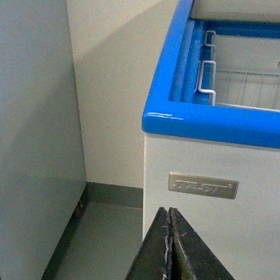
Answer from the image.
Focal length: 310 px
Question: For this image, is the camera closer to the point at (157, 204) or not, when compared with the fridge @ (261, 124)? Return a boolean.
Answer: false

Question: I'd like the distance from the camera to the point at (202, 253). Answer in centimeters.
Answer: Looks like 7.5 cm.

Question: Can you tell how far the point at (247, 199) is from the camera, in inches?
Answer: 12.3 in.

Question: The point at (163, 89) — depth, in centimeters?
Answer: Close to 31.6 cm.

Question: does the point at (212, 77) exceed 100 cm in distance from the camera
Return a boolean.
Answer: false

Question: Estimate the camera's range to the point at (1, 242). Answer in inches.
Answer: Approximately 24.9 in.

